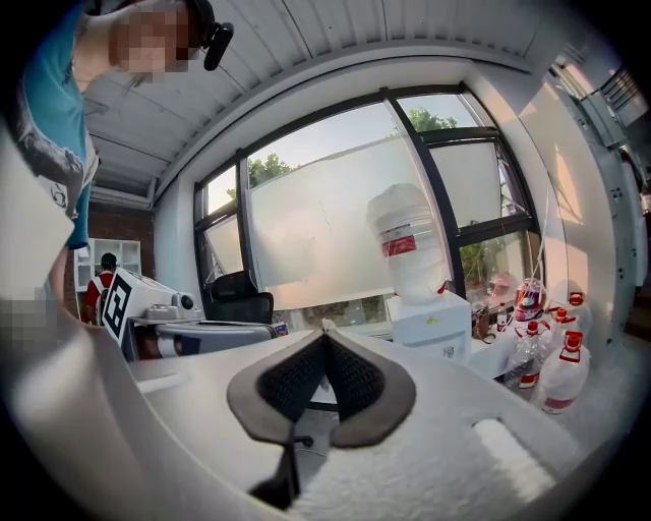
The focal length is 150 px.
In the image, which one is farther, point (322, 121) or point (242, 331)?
point (322, 121)

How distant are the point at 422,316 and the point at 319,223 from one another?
0.991 m

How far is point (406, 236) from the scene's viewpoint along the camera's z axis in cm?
50.8

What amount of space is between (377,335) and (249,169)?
2.088 m

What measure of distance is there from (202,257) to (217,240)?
0.330 metres

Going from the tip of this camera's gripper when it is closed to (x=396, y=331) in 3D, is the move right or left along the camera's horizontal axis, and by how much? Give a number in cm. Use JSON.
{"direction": "right", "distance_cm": 26.0}

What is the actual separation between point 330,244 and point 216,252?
1477mm

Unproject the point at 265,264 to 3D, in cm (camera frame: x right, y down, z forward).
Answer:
(-56.1, 7.4, 141.7)

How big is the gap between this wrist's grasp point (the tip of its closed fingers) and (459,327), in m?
0.601

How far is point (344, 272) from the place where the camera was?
1186mm

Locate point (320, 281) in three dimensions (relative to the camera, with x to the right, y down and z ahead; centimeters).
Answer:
(-3.1, 20.5, 124.7)

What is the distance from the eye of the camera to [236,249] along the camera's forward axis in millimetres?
1568

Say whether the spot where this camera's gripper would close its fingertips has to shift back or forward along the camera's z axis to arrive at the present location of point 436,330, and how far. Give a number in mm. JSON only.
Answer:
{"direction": "forward", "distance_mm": 330}

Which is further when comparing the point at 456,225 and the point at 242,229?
the point at 242,229

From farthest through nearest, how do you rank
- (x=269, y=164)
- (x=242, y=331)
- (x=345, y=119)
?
(x=269, y=164), (x=345, y=119), (x=242, y=331)

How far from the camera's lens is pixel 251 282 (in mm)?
907

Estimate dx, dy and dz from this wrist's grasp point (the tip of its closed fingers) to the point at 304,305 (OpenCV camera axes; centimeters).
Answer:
(-16.8, 37.9, 119.4)

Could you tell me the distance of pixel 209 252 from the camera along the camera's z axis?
174.5 centimetres

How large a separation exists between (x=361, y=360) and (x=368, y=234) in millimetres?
1126

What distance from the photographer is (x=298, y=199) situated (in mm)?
1299

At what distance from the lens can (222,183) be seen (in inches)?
65.30

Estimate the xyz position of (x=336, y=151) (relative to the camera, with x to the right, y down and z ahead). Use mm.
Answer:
(100, -920, 1192)

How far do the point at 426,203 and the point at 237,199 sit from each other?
5.285 ft

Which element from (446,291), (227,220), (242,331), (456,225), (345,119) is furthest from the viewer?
(227,220)

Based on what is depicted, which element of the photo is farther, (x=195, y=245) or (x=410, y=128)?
(x=195, y=245)

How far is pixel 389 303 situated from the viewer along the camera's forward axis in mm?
663

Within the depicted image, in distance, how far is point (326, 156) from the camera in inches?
48.00
